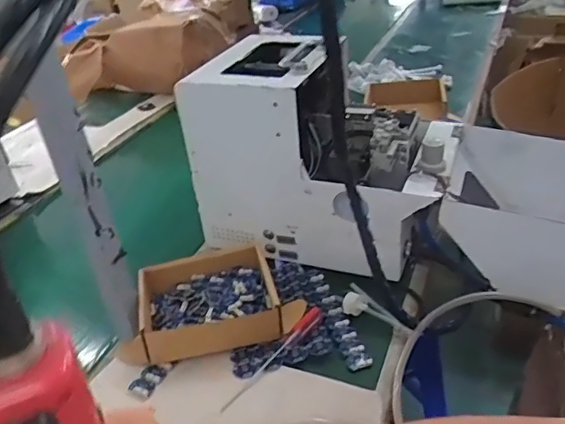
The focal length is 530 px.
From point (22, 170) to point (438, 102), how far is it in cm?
90.6

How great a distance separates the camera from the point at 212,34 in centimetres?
135.5

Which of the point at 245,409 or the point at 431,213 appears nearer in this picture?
the point at 245,409

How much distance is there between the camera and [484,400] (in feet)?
4.642

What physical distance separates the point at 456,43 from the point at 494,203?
53.49 inches

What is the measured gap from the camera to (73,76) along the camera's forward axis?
1.386 m

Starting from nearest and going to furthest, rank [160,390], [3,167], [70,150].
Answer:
1. [70,150]
2. [160,390]
3. [3,167]

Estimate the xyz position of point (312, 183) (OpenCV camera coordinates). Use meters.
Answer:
(0.039, -0.036, 0.679)

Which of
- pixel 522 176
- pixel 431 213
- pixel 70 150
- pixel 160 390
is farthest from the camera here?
pixel 522 176

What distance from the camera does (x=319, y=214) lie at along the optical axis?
701 mm

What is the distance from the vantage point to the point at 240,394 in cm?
58.6

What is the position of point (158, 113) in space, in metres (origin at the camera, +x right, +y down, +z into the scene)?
(-0.293, -0.232, 1.253)

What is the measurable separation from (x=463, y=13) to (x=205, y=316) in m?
2.246

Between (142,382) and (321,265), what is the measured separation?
0.286 m

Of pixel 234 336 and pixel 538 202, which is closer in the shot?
pixel 234 336

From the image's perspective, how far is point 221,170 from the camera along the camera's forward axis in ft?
2.337

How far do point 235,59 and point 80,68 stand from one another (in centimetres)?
79.5

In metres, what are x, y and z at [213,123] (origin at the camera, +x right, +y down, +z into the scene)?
(-0.087, -0.112, 0.668)

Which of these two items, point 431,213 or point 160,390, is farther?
point 431,213

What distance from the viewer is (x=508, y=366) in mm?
1496

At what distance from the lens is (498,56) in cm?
267.4

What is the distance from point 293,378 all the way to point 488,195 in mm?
410

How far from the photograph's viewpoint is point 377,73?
1.409m
